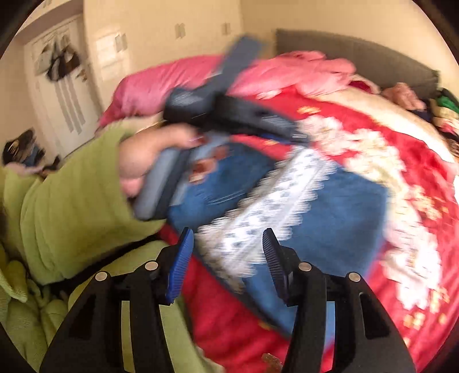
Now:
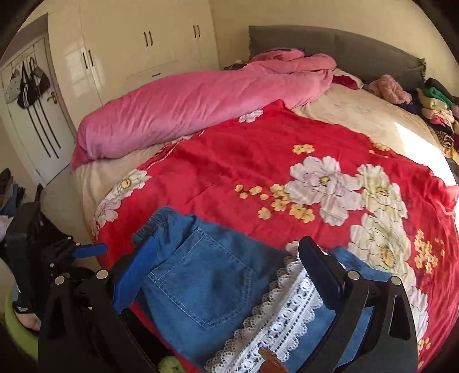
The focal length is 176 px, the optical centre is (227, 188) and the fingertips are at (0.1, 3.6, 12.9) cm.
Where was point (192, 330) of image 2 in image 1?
[196, 204]
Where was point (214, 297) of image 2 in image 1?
[221, 183]
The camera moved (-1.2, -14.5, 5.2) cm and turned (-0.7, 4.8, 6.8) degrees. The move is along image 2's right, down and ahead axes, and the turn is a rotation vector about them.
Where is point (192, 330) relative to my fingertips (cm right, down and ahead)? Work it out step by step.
Match in image 1: (196, 204)
Lens distortion: too large to triangulate
Depth ~ 15.8 cm
Right of the camera ~ -4.3 cm
Down from the camera ~ 17.2 cm
Offset = (right, down, depth) - fingertips = (-4.3, 17.2, 15.8) - (0.1, 3.6, 12.9) = (-4.4, 13.6, 2.9) cm
Between the fingers? no
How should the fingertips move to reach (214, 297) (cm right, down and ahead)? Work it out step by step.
Match in image 1: (221, 183)
Lens distortion: too large to triangulate
Depth ~ 18.9 cm
Right of the camera ~ -1.7 cm
Down from the camera ~ 13.7 cm
Offset = (right, down, depth) - fingertips = (-1.7, 13.7, 18.9) - (0.1, 3.6, 12.9) = (-1.8, 10.1, 6.0) cm
Between the fingers? no
